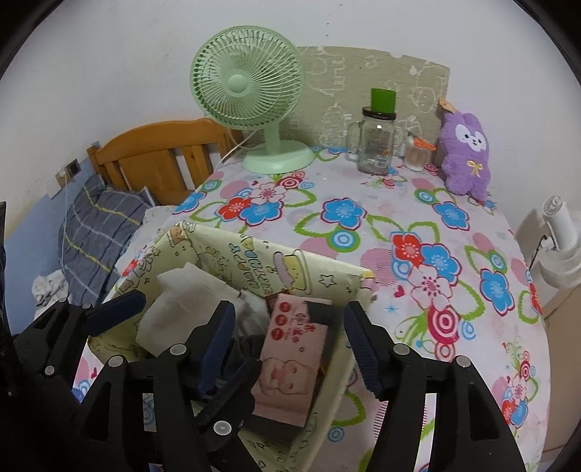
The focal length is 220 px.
Operator: What's the distance from my viewpoint to the fabric bin at pixel (327, 269)?
Robot: 16.5 centimetres
Operator: What's the distance from my viewpoint to point (399, 318)?
Robot: 22.3 centimetres
Operator: What's the distance from my viewpoint to the wipes pack at pixel (294, 358)?
Robot: 13.5 centimetres
Operator: What's the distance from my viewpoint to point (425, 148)?
Robot: 38.8 centimetres
